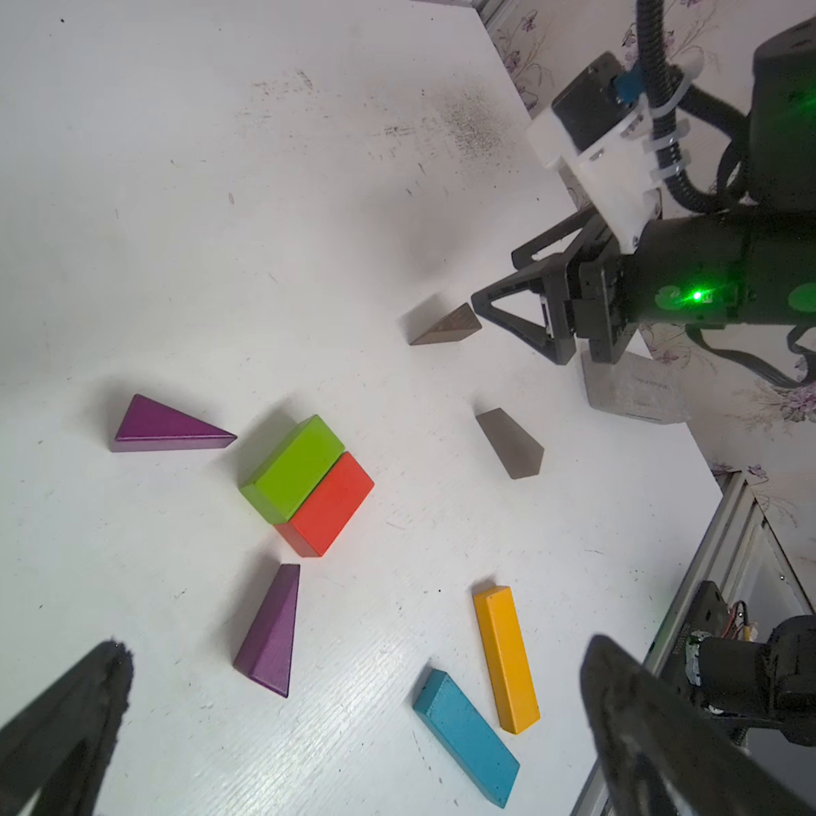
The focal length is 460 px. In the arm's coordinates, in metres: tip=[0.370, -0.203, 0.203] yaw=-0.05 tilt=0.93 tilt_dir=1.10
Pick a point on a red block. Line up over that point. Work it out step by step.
Red block: pixel (321, 517)
Going straight down, the gripper lands at: (189, 611)
Offset right in the picture ≈ 0.067 m
Offset up in the picture ≈ 0.049 m
Picture right, in the arm's axes = (cos(yaw), sin(yaw)) = (cos(-0.05), sin(-0.05)) = (0.999, -0.050)
Picture up, in the arm's axes = (-sin(yaw), cos(yaw)) = (0.050, 0.999)
Move = offset right * picture right + offset up * picture up = 0.067 * (0.999, -0.050) + 0.049 * (0.050, 0.999) = (0.069, 0.046) m
New position = tip + move = (0.370, -0.203) + (0.069, 0.046) = (0.439, -0.157) m
Length of the move = sqrt(0.069^2 + 0.046^2) = 0.083 m
Lined up before moving (within 0.02 m)? 0.083 >= 0.02, so no
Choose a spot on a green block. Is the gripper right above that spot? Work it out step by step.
Green block: pixel (299, 463)
Going straight down, the gripper lands at: (189, 611)
Offset right in the picture ≈ 0.051 m
Offset up in the picture ≈ 0.079 m
Picture right, in the arm's axes = (cos(yaw), sin(yaw)) = (cos(-0.05), sin(-0.05)) = (0.999, -0.050)
Picture up, in the arm's axes = (-sin(yaw), cos(yaw)) = (0.050, 0.999)
Move = offset right * picture right + offset up * picture up = 0.051 * (0.999, -0.050) + 0.079 * (0.050, 0.999) = (0.055, 0.076) m
New position = tip + move = (0.370, -0.203) + (0.055, 0.076) = (0.425, -0.127) m
Length of the move = sqrt(0.055^2 + 0.076^2) = 0.094 m
Lined up (within 0.02 m)? 0.094 >= 0.02, so no
